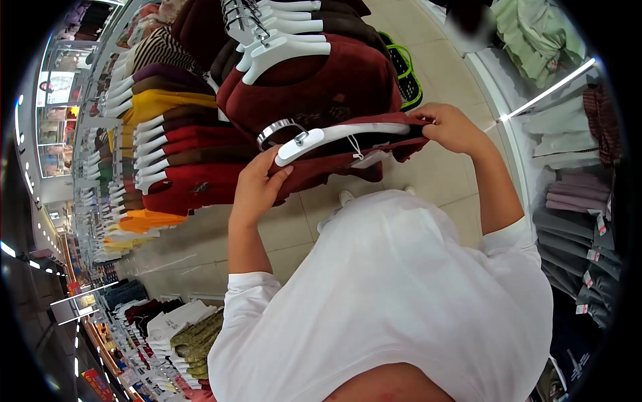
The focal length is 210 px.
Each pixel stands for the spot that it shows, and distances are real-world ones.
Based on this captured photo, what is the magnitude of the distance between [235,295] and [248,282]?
1.48 inches

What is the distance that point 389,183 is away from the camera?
1.258 meters

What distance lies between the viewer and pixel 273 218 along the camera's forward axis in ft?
5.023

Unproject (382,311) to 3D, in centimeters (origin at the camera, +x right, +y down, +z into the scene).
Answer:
(6.9, 10.6, 18.2)

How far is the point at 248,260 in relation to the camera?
0.349 metres

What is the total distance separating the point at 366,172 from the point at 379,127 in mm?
428

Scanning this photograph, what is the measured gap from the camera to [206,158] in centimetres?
50.4

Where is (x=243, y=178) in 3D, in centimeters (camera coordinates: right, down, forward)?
(-11.8, -4.8, 32.0)

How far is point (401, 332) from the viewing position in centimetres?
15.4

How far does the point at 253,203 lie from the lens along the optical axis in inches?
12.42

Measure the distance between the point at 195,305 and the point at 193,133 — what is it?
4.872 feet

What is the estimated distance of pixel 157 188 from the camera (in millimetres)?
567

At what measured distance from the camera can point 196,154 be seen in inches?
19.36

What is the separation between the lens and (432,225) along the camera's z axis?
0.283 meters

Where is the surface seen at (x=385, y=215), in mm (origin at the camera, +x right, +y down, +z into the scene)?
(111, 12, 312)

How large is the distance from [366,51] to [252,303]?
49.3cm
